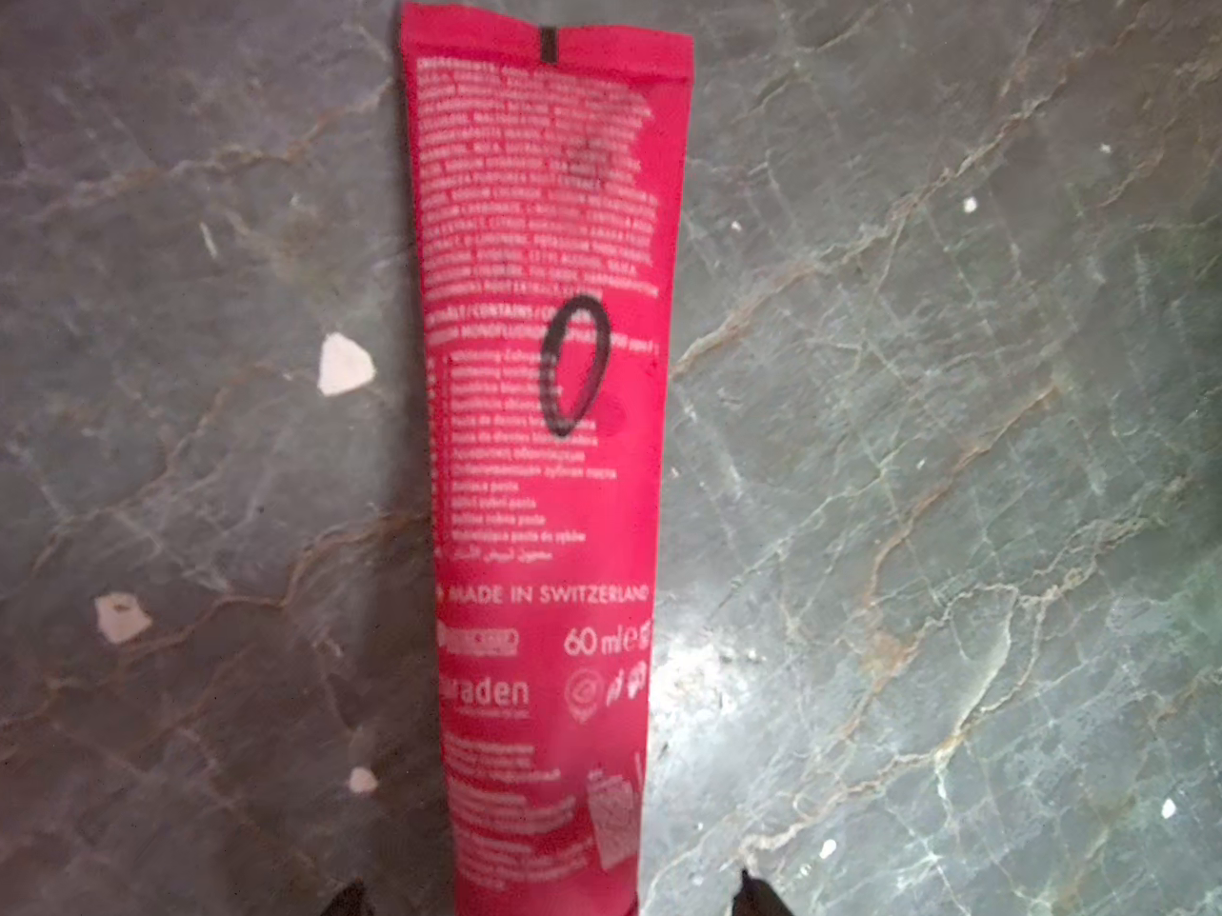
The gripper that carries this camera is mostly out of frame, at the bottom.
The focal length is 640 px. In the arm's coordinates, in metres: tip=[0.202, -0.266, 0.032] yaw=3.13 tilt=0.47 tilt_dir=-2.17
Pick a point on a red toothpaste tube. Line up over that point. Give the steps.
Red toothpaste tube: pixel (542, 579)
Where the gripper would land: (556, 914)
Error right in the image ~ -0.002 m
Error up in the image ~ 0.047 m
Image right, in the arm's axes = (cos(yaw), sin(yaw)) = (cos(3.13), sin(3.13)) = (-1.000, 0.012)
Image up, in the arm's axes = (-sin(yaw), cos(yaw)) = (-0.012, -1.000)
Move = error right * image right + error up * image up = -0.002 * (-1.000, 0.012) + 0.047 * (-0.012, -1.000) = (0.001, -0.047) m
Target = tip + move = (0.202, -0.266) + (0.001, -0.047) = (0.203, -0.313) m
Length of the move = sqrt(0.001**2 + (-0.047)**2) = 0.047 m
Already lined up (within 0.02 m)? 0.047 >= 0.02, so no
